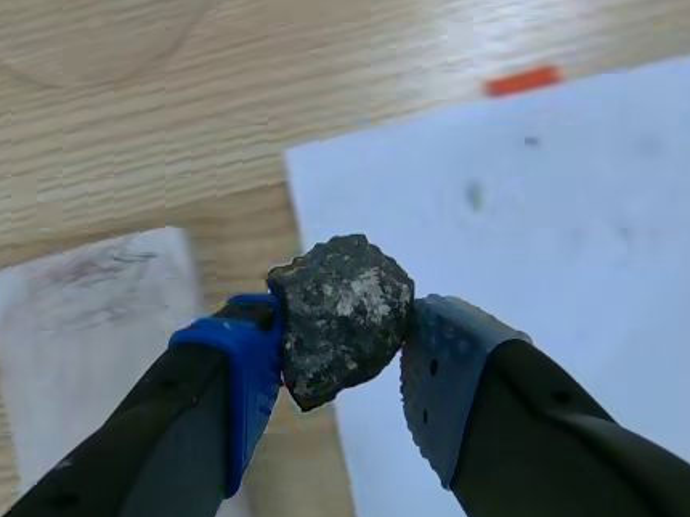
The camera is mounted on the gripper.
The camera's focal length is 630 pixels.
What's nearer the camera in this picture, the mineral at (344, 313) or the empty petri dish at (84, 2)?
mineral
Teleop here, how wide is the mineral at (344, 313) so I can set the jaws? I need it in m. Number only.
0.028
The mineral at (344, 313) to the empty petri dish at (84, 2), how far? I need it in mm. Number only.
141
